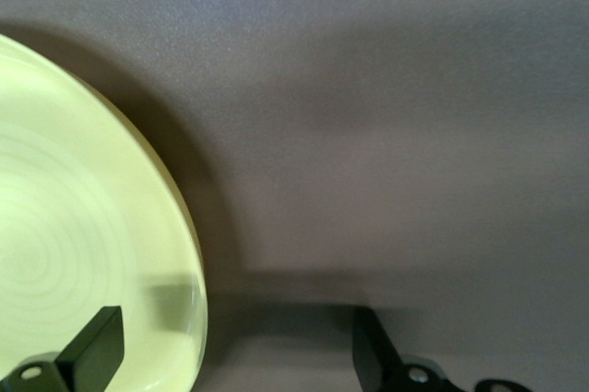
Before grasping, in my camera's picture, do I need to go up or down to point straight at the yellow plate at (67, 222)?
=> Up.
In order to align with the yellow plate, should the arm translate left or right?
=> Left.
